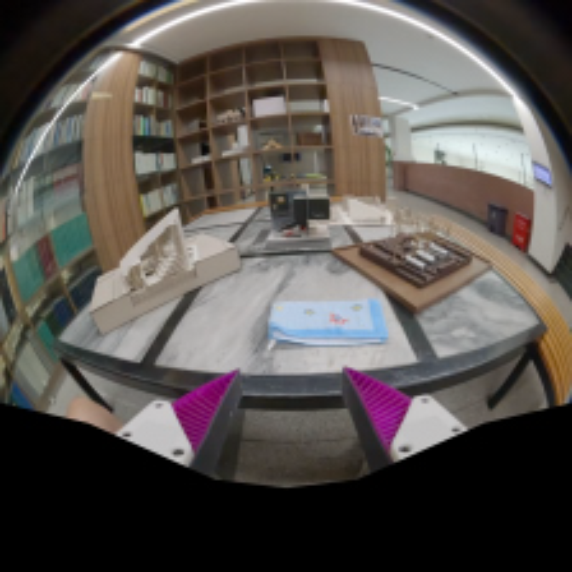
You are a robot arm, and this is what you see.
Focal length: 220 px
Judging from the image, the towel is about 9.9 in long.
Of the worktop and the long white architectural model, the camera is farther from the long white architectural model.
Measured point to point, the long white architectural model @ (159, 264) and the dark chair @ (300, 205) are 23.9 in apart.
